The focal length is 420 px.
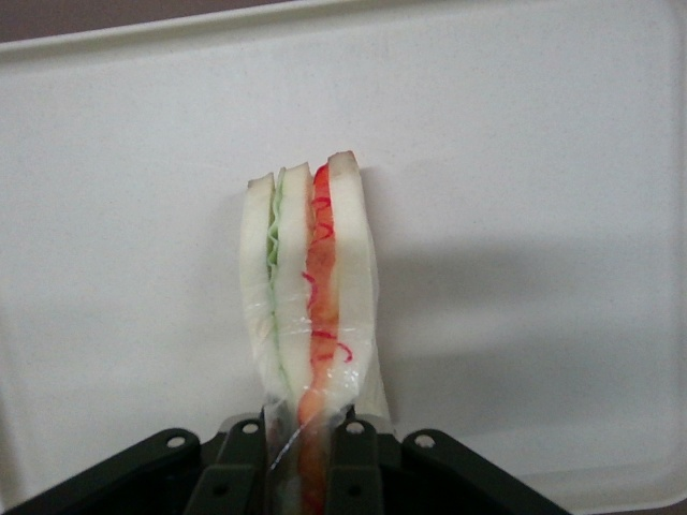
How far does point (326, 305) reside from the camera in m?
0.135

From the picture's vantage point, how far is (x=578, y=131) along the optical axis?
198mm

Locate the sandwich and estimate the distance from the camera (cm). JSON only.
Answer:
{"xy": [311, 289], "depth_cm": 13.7}

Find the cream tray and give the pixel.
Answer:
(536, 162)

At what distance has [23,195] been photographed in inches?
8.15

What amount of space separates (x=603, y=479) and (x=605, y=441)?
0.072 ft

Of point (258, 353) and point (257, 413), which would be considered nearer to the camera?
point (258, 353)

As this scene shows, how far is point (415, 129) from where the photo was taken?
0.199 m

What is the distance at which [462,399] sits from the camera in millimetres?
220

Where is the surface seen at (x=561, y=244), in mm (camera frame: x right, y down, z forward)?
(107, -9, 206)

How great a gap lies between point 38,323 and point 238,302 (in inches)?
4.22

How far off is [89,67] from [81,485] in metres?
0.188

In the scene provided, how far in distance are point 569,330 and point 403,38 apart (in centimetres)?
16.7

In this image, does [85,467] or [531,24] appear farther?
[85,467]

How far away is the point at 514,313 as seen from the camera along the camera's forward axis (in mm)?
212

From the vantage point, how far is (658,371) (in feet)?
0.705

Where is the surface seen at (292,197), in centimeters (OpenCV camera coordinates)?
(-1.9, -2.3, 14.9)

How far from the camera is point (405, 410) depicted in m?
0.221
